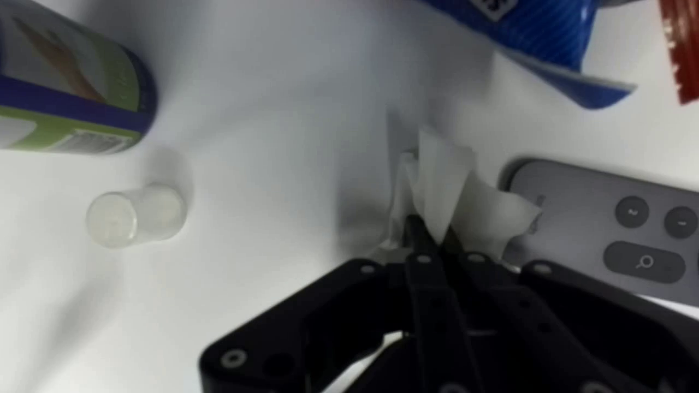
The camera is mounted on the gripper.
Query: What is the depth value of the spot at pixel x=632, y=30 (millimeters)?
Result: 165 millimeters.
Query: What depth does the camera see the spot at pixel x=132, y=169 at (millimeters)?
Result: 181 millimeters.
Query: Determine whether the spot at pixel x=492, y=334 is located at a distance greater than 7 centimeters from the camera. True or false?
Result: True.
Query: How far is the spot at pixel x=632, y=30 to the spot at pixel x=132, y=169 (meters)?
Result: 0.223 meters.
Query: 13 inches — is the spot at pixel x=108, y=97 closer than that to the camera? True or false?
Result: True.
